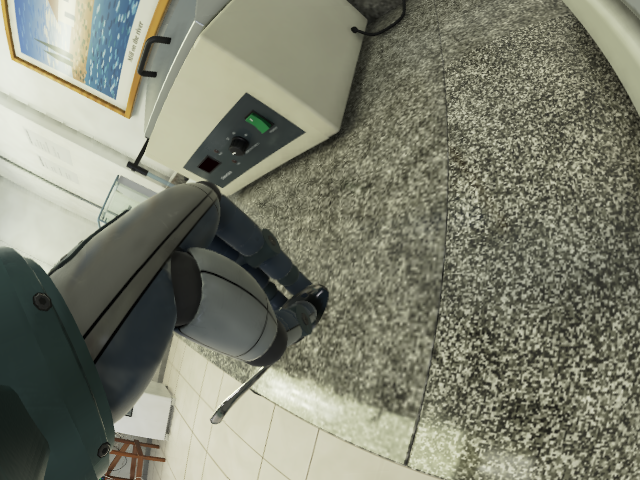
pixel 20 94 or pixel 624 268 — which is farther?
pixel 20 94

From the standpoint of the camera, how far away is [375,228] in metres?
0.278

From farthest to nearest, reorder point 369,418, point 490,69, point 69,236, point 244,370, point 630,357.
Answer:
point 69,236 > point 244,370 > point 490,69 > point 369,418 > point 630,357

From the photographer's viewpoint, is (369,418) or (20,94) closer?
(369,418)

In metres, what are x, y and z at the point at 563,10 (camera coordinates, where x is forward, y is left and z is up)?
(0.168, -0.253, 0.239)

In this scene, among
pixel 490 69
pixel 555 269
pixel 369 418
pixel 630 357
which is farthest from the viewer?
pixel 490 69

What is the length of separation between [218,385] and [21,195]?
3647mm

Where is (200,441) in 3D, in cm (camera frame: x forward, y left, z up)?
(216.9, 110.7, -186.6)

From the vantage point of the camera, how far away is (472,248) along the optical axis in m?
0.193

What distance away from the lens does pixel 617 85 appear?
12.2 centimetres

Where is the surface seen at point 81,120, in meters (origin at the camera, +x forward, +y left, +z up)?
(1.169, 1.302, 0.653)

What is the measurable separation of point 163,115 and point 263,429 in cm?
188.1

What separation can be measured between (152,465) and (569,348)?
498.5 centimetres

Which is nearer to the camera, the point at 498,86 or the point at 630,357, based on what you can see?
the point at 630,357

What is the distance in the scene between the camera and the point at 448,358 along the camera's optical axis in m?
0.175

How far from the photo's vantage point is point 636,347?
0.085 metres

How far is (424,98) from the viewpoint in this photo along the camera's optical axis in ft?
0.959

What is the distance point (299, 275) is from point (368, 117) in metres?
0.274

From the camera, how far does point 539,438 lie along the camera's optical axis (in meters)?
0.107

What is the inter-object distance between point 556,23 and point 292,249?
16.12 inches

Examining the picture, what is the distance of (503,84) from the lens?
21.3 centimetres

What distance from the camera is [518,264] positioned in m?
0.162

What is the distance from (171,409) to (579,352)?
4.038 m
